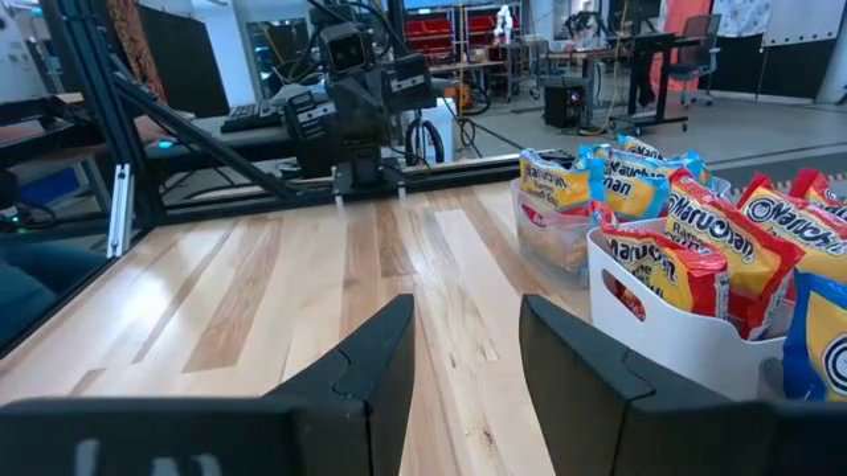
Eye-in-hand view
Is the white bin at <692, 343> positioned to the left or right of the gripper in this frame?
right
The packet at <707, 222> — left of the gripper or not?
No
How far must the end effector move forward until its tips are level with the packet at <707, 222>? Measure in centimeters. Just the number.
19.7
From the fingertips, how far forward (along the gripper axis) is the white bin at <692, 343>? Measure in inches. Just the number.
4.6
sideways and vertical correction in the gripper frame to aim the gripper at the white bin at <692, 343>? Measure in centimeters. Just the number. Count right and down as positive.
14.6, 8.9
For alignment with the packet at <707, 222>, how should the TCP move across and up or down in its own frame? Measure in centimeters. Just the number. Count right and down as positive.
19.4, 4.0
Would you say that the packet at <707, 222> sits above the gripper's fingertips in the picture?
Yes
